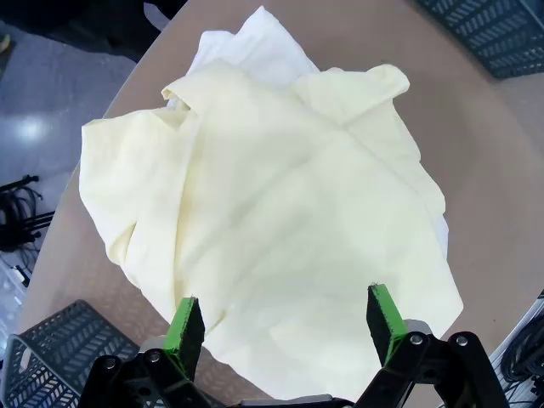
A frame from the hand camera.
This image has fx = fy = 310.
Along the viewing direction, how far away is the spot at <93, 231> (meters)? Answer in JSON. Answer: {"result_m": 0.325}
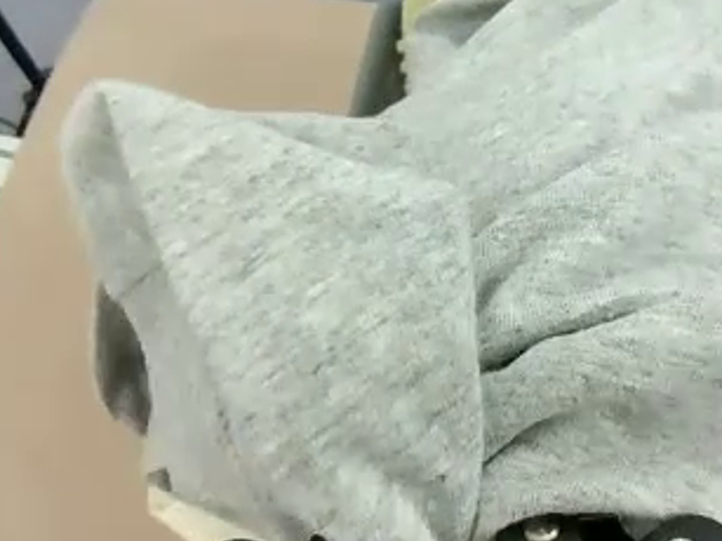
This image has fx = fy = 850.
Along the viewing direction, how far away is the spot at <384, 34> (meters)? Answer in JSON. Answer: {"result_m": 0.283}
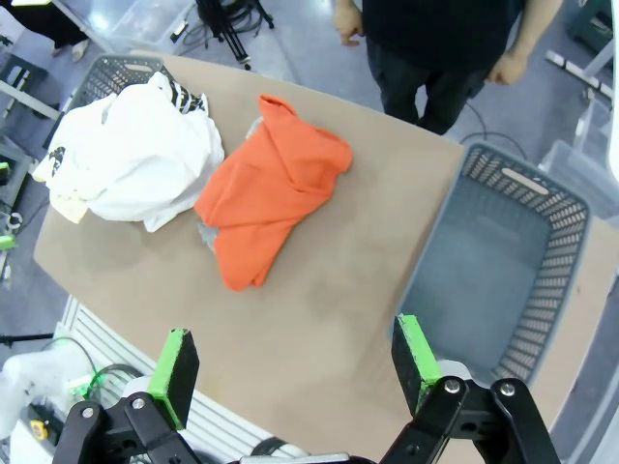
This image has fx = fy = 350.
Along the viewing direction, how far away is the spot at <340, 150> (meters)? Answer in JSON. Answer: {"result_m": 0.545}
